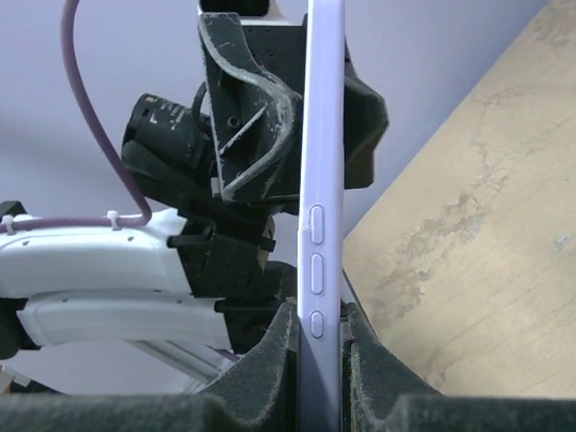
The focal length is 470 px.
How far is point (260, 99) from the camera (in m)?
0.209
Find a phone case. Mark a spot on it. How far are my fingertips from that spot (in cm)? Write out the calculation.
Where the fingertips would meet: pixel (320, 312), depth ~ 15.0 cm
Phone case: pixel (324, 69), depth ~ 14.1 cm
Forward = object depth - fingertip depth = 14.1 - 15.0 = -0.9 cm
Right of the fingertips ~ 0.1 cm
Down from the fingertips ~ -7.5 cm
Total distance = sqrt(forward**2 + right**2 + down**2) = sqrt((-0.9)**2 + 0.1**2 + (-7.5)**2) = 7.6 cm
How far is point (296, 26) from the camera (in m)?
0.261
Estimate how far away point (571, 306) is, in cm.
32.2
